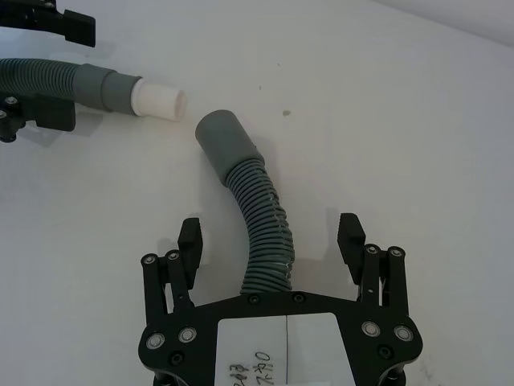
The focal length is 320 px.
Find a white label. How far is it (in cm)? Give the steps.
Position in the image: (285, 346)
Endpoints: (217, 349), (344, 349)
Size in pixels = 344 - 217 = 127 px
Actual size: about 3.9 cm
Depth = focal length * actual size / size in pixels = 320 * 3.9 / 127 = 9.8 cm
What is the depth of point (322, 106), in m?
0.202
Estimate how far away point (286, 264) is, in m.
0.148
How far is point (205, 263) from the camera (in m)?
0.159
